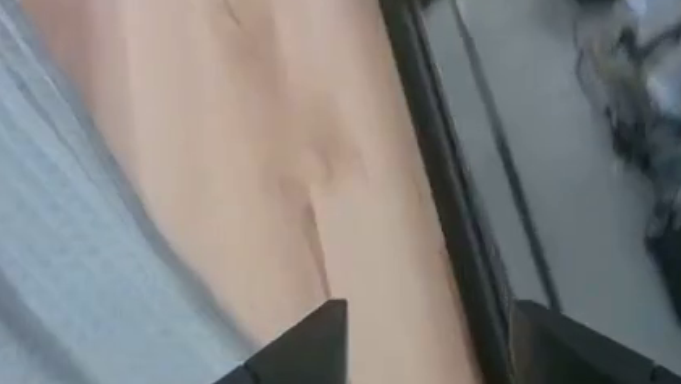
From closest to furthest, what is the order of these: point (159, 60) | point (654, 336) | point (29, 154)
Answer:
1. point (29, 154)
2. point (159, 60)
3. point (654, 336)

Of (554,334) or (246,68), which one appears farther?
(246,68)

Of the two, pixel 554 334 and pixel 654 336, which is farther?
pixel 654 336

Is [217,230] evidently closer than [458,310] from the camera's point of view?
Yes

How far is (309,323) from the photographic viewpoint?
0.295 ft

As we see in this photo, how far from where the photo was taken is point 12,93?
0.745 ft

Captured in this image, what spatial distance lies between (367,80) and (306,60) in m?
0.05

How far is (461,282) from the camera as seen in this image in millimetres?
325

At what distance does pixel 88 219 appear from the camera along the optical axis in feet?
0.73

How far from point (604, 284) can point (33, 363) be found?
223.5 centimetres

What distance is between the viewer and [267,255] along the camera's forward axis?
0.26m

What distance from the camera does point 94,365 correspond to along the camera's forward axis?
20.1cm

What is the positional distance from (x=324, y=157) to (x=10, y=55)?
154mm

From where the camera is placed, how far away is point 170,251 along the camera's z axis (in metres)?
0.24

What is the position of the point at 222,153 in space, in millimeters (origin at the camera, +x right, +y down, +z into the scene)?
(-59, -19, 272)

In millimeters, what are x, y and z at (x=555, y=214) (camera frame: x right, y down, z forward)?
(871, 92, 2060)

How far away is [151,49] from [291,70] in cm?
8.1

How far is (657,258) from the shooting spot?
2.34 metres

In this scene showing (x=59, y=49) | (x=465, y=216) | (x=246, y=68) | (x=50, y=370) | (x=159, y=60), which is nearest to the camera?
(x=50, y=370)

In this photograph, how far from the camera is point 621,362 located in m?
0.07

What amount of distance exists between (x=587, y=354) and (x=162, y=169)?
215mm

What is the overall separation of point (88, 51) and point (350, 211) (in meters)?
0.15

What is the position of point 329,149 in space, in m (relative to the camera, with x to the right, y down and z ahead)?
(-0.006, -0.024, 0.313)
